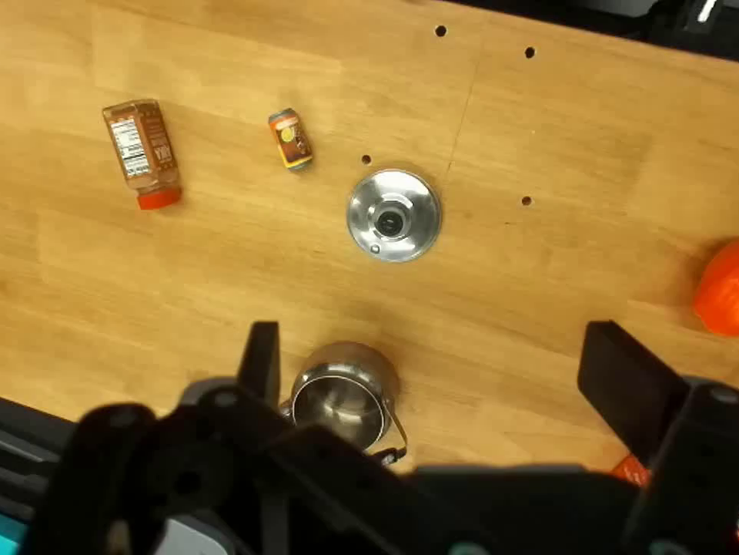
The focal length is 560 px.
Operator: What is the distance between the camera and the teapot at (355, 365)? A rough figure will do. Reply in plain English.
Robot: 23 inches, roughly.
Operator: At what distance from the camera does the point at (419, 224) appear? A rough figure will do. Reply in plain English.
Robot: That's 22 inches.
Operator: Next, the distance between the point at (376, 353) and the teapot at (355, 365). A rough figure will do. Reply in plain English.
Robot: Straight line: 2 inches.
